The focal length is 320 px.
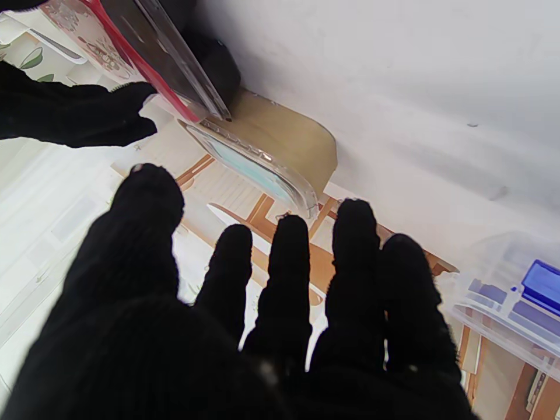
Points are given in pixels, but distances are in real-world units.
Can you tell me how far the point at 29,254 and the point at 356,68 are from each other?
2.262 ft

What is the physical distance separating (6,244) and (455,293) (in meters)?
0.77

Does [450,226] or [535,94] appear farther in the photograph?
[450,226]

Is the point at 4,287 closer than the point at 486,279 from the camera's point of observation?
No

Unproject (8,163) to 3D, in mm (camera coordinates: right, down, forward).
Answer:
(-611, -106, 678)

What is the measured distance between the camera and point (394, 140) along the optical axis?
223 millimetres

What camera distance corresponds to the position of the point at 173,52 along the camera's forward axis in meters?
0.19

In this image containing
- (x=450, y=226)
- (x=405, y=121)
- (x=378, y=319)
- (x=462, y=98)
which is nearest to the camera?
(x=378, y=319)

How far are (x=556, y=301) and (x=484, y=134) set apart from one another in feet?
0.42

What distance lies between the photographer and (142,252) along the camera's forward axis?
0.07m

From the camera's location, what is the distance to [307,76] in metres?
0.21

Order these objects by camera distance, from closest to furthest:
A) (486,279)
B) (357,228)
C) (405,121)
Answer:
(357,228)
(405,121)
(486,279)

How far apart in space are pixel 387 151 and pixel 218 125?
5.70 inches

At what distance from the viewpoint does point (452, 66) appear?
0.474 feet

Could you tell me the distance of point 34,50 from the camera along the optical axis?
2.448 feet

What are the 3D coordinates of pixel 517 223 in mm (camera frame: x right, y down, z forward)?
(164, 10, 227)

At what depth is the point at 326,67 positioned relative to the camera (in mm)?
195

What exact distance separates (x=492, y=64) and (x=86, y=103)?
0.21 metres

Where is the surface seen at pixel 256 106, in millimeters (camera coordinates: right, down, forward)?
(-21, -92, 282)

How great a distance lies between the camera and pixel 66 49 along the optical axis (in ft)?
2.35

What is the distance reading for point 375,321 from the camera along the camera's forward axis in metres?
0.10

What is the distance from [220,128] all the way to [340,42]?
141 millimetres
